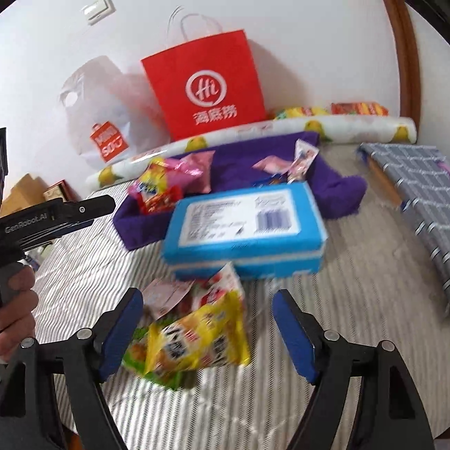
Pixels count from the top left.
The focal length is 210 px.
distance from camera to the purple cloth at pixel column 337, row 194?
22.1 cm.
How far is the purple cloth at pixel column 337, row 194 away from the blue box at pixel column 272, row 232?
11.8 cm.
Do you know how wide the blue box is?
9.7 cm.
